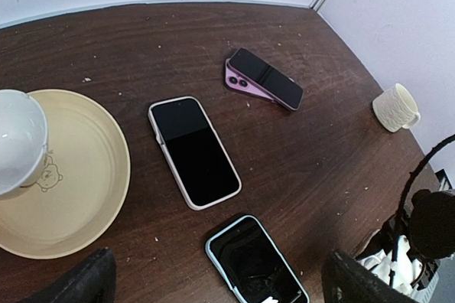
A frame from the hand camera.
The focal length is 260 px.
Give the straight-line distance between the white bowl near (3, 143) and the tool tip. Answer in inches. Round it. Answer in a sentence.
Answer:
The separation between the fingertips and the white bowl near (3, 143) measures 11in.
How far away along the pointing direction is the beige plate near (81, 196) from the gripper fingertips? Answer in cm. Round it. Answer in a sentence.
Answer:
The forward distance from the fingertips along the approach axis to the beige plate near (81, 196) is 14cm.
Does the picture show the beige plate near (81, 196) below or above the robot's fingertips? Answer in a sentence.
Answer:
The beige plate near (81, 196) appears above the robot's fingertips in the picture.
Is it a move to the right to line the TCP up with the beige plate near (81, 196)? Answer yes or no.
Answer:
no
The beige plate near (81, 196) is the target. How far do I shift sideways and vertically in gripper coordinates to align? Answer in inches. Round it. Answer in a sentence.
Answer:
To center the beige plate near (81, 196) on the tool axis, the gripper moves 6in left and 3in down.
